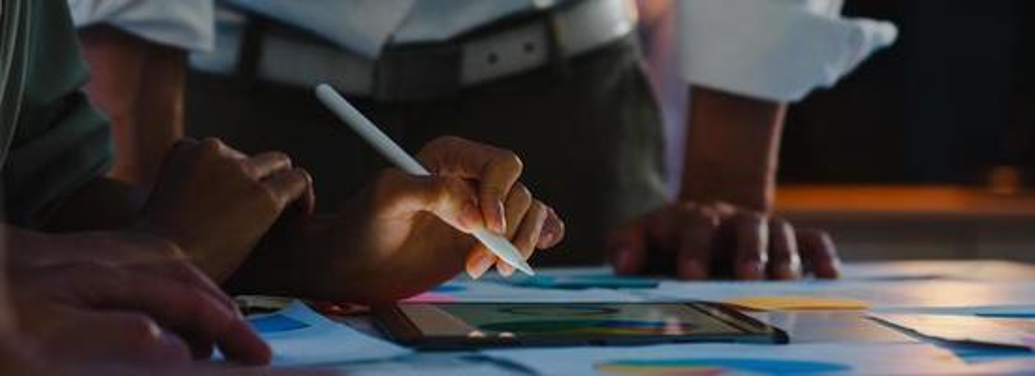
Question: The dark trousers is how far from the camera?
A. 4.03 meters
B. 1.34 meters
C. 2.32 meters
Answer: C. 2.32 meters

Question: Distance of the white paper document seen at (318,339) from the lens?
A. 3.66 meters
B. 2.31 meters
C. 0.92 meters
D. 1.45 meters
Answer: D. 1.45 meters

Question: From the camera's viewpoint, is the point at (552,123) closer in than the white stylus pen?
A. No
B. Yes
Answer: A. No

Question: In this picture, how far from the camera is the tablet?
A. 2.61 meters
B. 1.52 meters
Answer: B. 1.52 meters

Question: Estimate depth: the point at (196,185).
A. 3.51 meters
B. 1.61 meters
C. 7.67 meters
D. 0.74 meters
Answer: B. 1.61 meters

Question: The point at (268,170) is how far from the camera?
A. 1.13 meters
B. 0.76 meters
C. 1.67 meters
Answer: C. 1.67 meters

